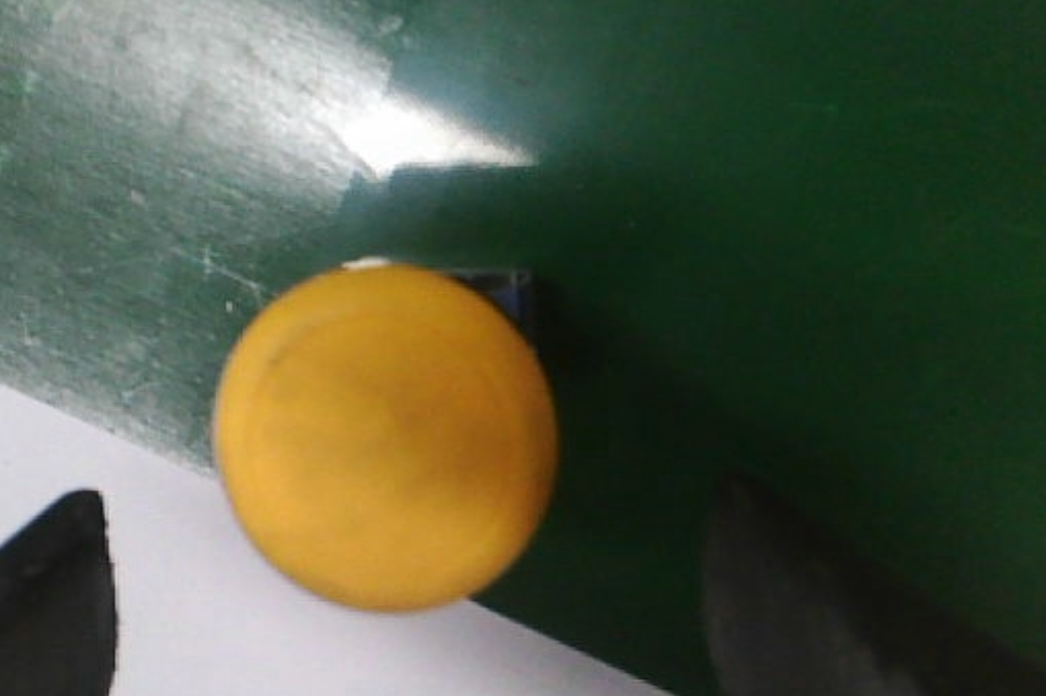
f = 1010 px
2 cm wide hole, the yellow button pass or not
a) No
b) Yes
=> a
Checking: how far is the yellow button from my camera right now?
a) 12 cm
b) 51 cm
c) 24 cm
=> a
